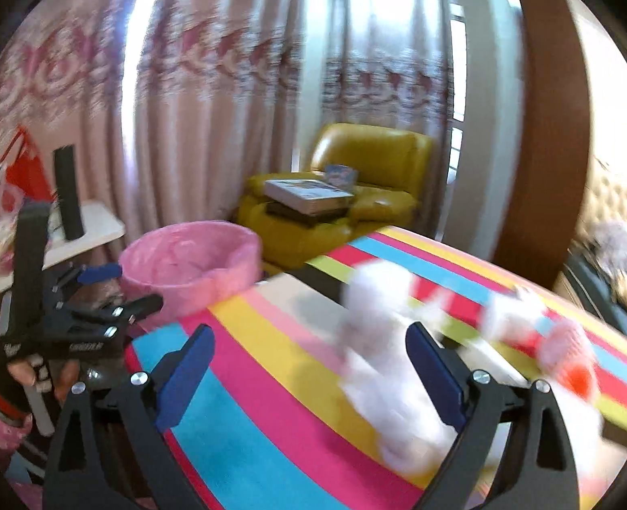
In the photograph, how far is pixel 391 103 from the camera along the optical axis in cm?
155.4

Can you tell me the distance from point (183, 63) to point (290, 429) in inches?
54.43

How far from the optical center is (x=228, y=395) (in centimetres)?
18.5

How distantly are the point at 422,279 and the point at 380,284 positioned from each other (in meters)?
0.176

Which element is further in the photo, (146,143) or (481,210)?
(481,210)

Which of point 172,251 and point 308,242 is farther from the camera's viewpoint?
point 308,242

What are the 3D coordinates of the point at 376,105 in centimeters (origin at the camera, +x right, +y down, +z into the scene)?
(48.7, -115.4, 162.6)

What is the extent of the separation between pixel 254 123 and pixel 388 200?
3.128ft

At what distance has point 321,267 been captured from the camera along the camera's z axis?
0.398m

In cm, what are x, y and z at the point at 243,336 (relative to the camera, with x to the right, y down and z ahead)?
(-7.5, 8.8, 25.3)

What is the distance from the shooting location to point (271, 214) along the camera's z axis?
4.018 feet

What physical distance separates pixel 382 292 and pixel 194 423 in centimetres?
20.9

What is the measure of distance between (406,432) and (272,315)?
0.204 meters

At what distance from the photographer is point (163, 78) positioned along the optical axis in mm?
715

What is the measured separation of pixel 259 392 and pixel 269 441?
50 mm

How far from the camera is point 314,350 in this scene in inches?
9.55

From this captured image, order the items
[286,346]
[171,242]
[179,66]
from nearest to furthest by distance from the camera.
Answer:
1. [286,346]
2. [171,242]
3. [179,66]

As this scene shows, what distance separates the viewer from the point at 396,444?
118 millimetres

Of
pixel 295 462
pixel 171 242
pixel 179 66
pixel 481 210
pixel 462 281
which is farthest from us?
pixel 481 210

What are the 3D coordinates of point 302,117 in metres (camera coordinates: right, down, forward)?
(-0.079, -0.995, 1.611)

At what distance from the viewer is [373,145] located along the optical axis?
1.453 m

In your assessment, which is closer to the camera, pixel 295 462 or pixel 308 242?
pixel 295 462

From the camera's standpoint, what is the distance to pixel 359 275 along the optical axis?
25.9 cm
